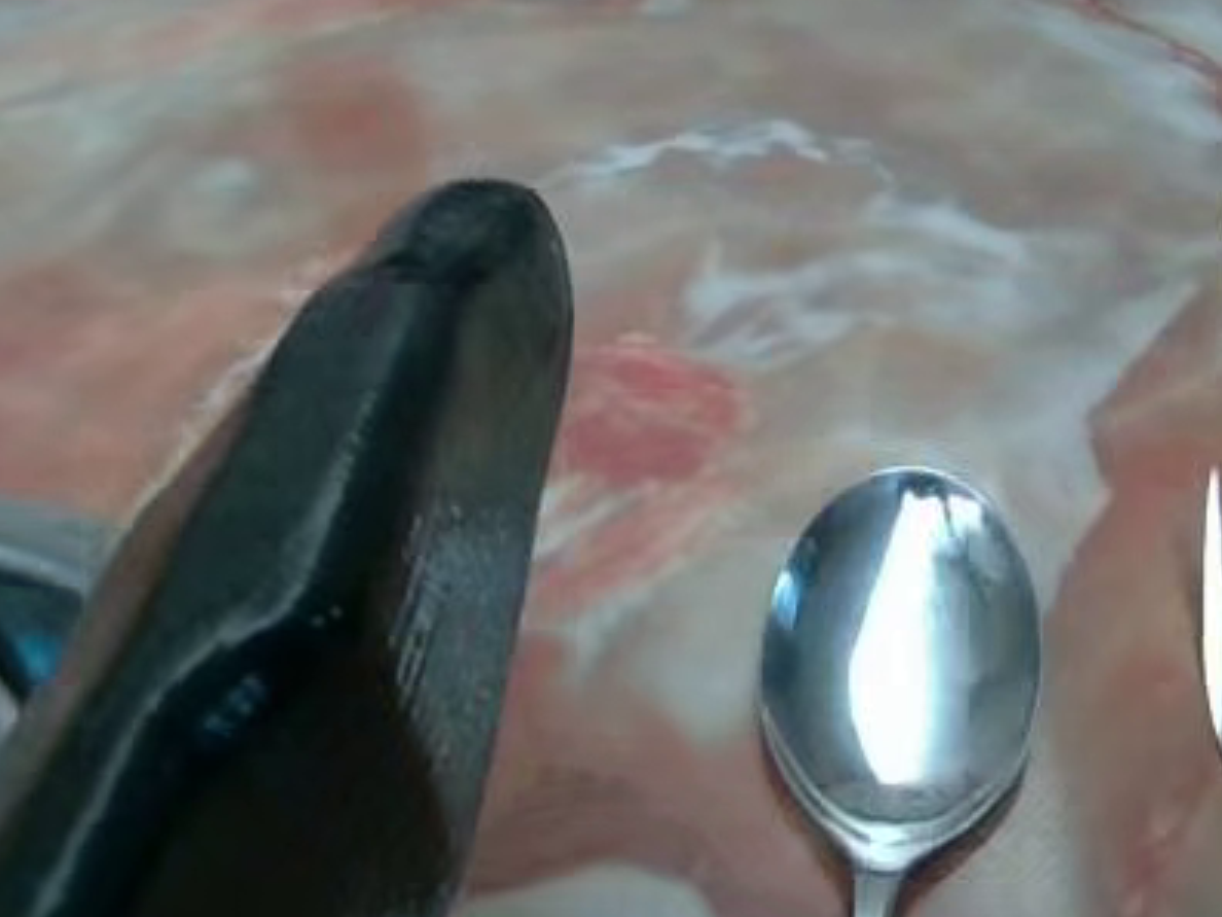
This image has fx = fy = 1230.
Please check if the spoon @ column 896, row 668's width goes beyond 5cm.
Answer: nope
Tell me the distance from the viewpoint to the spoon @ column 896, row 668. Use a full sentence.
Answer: From the lens, the spoon @ column 896, row 668 is about 0.164m away.
